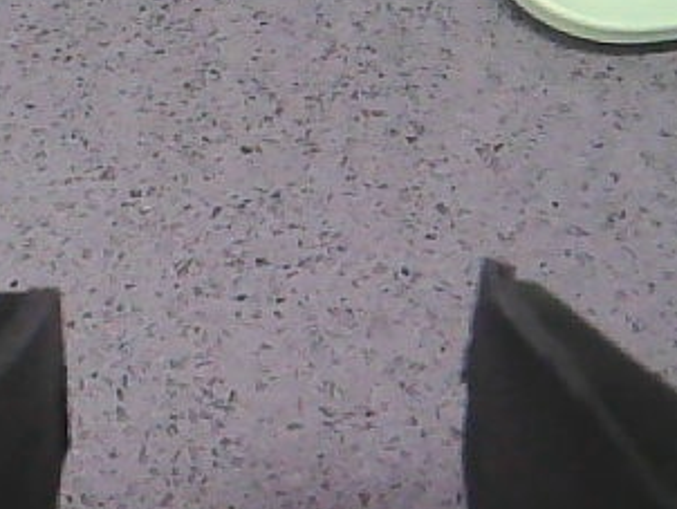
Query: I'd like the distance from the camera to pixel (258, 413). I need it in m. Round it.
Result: 0.26 meters
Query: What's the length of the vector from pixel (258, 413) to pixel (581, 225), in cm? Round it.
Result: 10 centimeters
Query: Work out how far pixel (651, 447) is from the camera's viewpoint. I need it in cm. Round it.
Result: 9 centimeters
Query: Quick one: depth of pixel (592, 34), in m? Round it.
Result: 0.31 meters
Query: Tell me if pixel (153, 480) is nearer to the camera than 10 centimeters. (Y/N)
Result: N
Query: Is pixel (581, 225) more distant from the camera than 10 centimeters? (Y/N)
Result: Y
